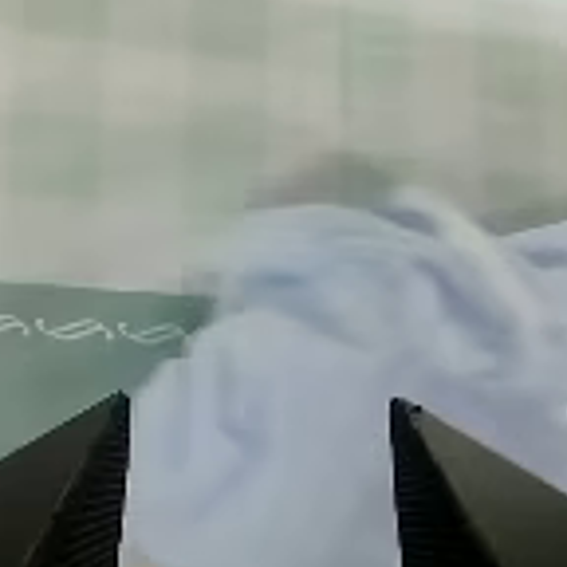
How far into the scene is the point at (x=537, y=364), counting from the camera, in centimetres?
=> 47.2 centimetres
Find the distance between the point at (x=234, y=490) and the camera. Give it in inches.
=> 16.0 inches
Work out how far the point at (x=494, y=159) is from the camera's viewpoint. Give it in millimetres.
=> 491 millimetres
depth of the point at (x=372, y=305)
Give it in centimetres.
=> 44.9 centimetres
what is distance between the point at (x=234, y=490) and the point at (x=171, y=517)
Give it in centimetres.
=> 3.0 centimetres
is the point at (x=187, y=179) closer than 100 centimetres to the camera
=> Yep
